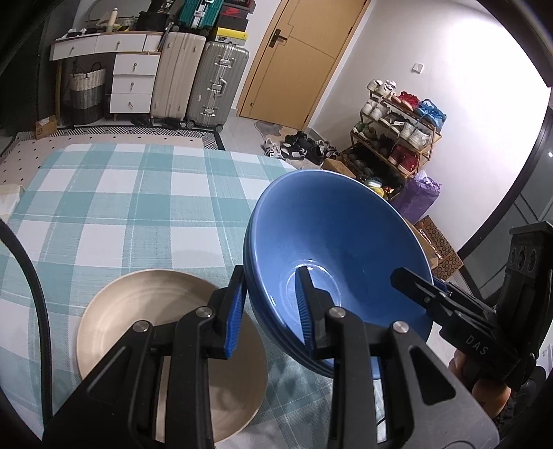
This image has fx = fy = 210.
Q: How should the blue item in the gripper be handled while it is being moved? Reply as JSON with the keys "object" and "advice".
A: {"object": "blue bowl", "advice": "Keep a steady grip on the rim and lower it gently onto the table before letting go."}
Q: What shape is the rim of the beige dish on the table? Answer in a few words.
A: Round
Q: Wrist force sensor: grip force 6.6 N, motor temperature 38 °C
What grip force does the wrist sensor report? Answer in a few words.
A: 6.6 N
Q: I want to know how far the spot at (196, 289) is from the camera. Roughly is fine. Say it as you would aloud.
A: Eleven inches
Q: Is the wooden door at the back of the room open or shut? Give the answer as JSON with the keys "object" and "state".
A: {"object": "wooden door", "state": "shut"}
